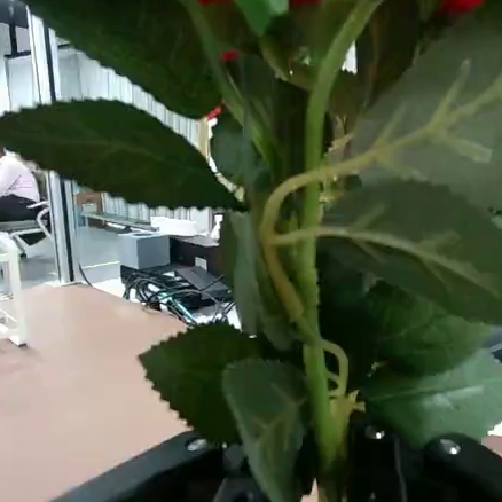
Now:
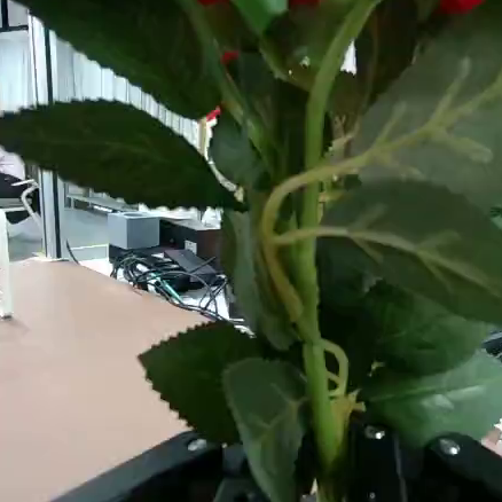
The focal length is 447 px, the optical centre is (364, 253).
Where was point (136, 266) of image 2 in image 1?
[148, 286]
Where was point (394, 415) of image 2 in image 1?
moved
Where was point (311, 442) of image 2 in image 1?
on the gripper
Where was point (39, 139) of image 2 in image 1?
on the gripper
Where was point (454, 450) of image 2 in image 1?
on the gripper
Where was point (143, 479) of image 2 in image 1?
on the gripper
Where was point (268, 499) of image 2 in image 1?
on the gripper
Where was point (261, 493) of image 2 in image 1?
on the gripper
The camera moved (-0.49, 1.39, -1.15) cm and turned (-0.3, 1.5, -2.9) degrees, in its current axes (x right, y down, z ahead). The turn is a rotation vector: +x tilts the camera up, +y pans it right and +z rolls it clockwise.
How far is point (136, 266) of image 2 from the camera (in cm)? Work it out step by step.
In image 1: (148, 286)
Lens distortion: small
With the camera's turn undone = (148, 286) rotated by (0.3, -1.5, 2.9) degrees = (132, 273)
Parallax in y = 273 - 266 = 7 px, too small to triangulate
Depth ~ 103.2 cm
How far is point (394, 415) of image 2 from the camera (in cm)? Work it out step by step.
In image 1: it moved, so can't triangulate
Depth ~ 11.0 cm
